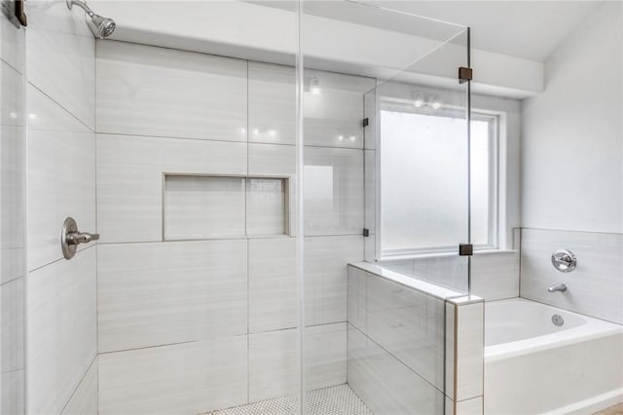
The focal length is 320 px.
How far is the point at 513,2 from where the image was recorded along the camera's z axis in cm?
182

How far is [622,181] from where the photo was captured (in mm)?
1826

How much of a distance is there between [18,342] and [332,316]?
0.94 metres

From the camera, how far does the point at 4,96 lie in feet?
2.45

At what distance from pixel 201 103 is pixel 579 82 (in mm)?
2312

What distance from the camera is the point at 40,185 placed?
96 cm

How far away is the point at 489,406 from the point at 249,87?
187 cm

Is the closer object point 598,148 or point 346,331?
point 346,331

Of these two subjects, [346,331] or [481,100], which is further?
[481,100]

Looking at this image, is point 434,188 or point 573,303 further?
point 573,303

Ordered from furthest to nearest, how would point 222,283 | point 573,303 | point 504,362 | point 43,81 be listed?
point 573,303, point 222,283, point 504,362, point 43,81

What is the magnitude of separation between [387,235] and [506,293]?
63.2 inches

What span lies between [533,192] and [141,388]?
2.72 meters

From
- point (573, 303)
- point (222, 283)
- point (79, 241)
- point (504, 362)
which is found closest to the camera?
point (79, 241)

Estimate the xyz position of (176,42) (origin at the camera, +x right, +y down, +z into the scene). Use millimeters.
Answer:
(-642, -786, 1533)

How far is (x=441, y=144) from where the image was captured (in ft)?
4.67

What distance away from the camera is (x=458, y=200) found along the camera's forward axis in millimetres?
1438

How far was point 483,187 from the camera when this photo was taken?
2.36 meters

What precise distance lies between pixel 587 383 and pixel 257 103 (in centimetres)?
223

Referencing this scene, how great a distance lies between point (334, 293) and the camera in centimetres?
127

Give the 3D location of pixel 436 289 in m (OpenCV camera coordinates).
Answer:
(0.54, 0.35, 1.39)

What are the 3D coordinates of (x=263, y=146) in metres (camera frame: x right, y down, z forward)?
(-0.27, -0.33, 1.77)

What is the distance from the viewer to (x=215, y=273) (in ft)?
5.57
